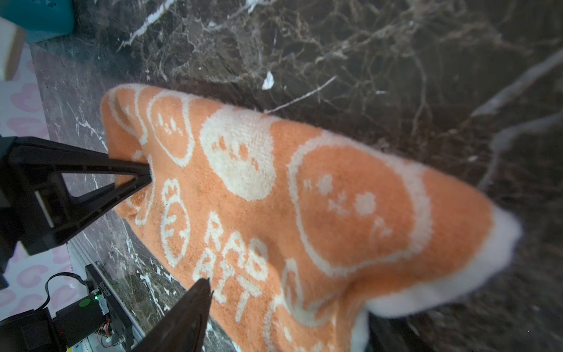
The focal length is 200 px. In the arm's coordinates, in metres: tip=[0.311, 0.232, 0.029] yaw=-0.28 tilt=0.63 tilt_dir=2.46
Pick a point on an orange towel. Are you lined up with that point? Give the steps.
Orange towel: at (323, 230)
Going straight down, the gripper lands at: (284, 282)
Offset right in the image ≈ 0.020 m
Offset up in the image ≈ 0.033 m
Image right, in the arm's axes = (cos(yaw), sin(yaw)) = (cos(-0.28), sin(-0.28)) = (0.961, -0.276)
Image up, in the arm's axes = (-sin(yaw), cos(yaw)) = (0.276, 0.961)
Move = offset right · image right + offset up · image up = 0.020 · (0.961, -0.276) + 0.033 · (0.276, 0.961) = (0.028, 0.026) m
Goal = tip + move = (0.311, 0.232) + (0.028, 0.026) = (0.339, 0.258) m
Length of the move = √(0.028² + 0.026²) = 0.038 m
Lined up (within 0.02 m)? 0.038 ≥ 0.02, so no
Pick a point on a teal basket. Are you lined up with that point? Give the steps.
Teal basket: at (45, 17)
Going straight down, the gripper lands at: (284, 282)
Offset right in the image ≈ -0.294 m
Offset up in the image ≈ 0.177 m
Image right, in the arm's axes = (cos(yaw), sin(yaw)) = (cos(-0.28), sin(-0.28)) = (0.961, -0.276)
Image up, in the arm's axes = (-sin(yaw), cos(yaw)) = (0.276, 0.961)
Move = offset right · image right + offset up · image up = -0.294 · (0.961, -0.276) + 0.177 · (0.276, 0.961) = (-0.234, 0.251) m
Goal = tip + move = (0.311, 0.232) + (-0.234, 0.251) = (0.077, 0.483) m
Length of the move = √((-0.234)² + 0.251²) = 0.343 m
Lined up (within 0.02 m)? 0.343 ≥ 0.02, so no
